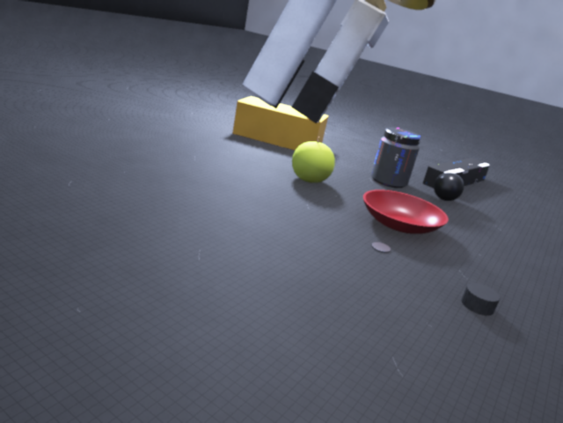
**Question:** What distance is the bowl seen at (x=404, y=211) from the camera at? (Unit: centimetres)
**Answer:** 71.8

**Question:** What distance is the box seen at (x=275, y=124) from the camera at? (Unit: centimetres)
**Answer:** 93.7

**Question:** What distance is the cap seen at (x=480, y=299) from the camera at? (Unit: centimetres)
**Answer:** 48.9

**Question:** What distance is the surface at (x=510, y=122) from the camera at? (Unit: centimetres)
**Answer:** 199.9

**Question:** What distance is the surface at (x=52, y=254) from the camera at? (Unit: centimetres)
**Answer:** 44.5

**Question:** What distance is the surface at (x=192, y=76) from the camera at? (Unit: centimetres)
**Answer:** 153.1

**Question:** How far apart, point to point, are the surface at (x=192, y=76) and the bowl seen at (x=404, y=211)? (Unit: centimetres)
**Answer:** 104.6

